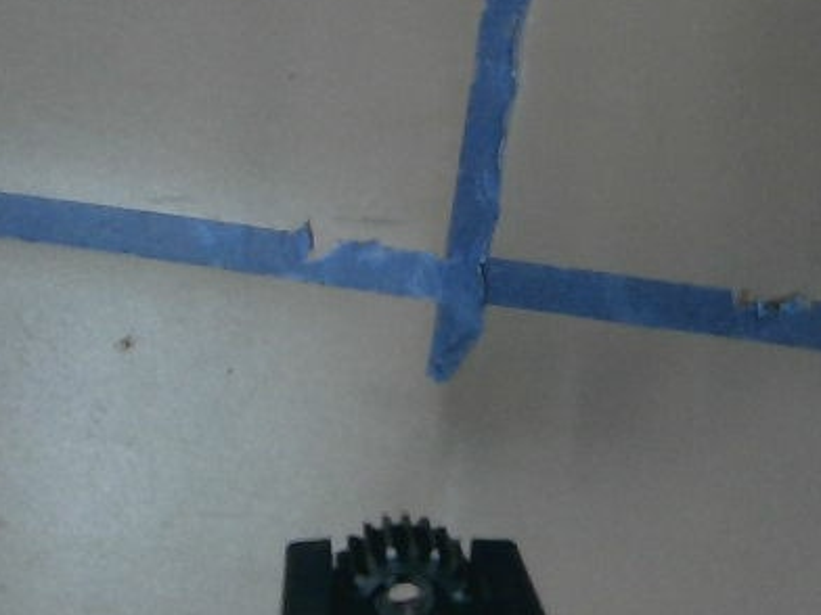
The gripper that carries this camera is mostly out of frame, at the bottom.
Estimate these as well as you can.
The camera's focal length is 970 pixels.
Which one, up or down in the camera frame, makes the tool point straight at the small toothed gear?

up

